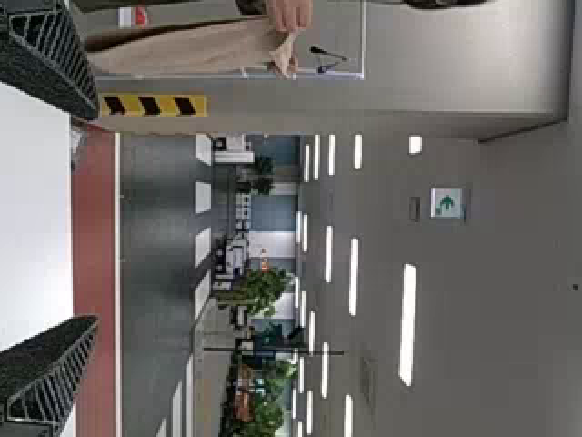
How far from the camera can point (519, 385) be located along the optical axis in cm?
253.8

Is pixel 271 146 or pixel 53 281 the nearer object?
pixel 53 281

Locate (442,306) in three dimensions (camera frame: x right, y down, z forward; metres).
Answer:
(1.302, 0.764, 3.533)

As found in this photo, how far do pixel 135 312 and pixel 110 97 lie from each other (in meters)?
2.132

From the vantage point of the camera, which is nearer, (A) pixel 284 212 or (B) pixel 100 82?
(B) pixel 100 82

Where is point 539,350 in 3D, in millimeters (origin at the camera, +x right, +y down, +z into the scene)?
(1408, 753, 2370)

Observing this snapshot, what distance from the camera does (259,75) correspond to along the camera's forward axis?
1935 mm

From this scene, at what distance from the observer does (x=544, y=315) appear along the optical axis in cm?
233.2

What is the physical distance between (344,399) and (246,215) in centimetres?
462.8

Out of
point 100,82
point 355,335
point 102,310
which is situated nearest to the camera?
point 100,82

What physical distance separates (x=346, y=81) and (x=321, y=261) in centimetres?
738.1

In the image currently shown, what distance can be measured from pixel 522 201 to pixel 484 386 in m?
1.340

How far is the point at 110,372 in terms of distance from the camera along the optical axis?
113.59 inches

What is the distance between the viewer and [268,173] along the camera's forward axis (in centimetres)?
963.2

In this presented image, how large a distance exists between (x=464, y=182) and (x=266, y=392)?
8830mm

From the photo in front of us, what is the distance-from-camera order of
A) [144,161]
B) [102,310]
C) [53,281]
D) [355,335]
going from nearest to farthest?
[53,281] → [102,310] → [144,161] → [355,335]

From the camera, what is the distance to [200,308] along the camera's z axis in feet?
23.842

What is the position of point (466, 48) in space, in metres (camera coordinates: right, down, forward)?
(0.906, -0.886, 2.121)

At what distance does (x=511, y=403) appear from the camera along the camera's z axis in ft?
8.527

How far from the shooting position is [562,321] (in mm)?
2205

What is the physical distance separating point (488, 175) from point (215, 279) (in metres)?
7.138

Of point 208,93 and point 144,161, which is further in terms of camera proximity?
point 144,161

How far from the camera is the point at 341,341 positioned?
752.7 cm
